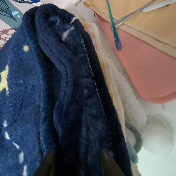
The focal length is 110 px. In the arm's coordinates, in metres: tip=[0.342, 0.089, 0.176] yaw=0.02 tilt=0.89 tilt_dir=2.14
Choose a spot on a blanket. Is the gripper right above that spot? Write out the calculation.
Blanket: pixel (38, 98)
Going straight down, the gripper lands at: (78, 153)
Offset right in the image ≈ -0.062 m
Offset up in the image ≈ 0.055 m
Image right, in the arm's axes = (cos(yaw), sin(yaw)) = (cos(0.02), sin(0.02)) = (1.000, 0.020)
Image up, in the arm's axes = (-sin(yaw), cos(yaw)) = (-0.020, 1.000)
Move = offset right × image right + offset up × image up = -0.062 × (1.000, 0.020) + 0.055 × (-0.020, 1.000) = (-0.063, 0.054) m
New position = tip + move = (0.342, 0.089) + (-0.063, 0.054) = (0.279, 0.143) m
Length of the move = √((-0.063)² + 0.054²) = 0.083 m
Lined up (within 0.02 m)? 0.083 ≥ 0.02, so no
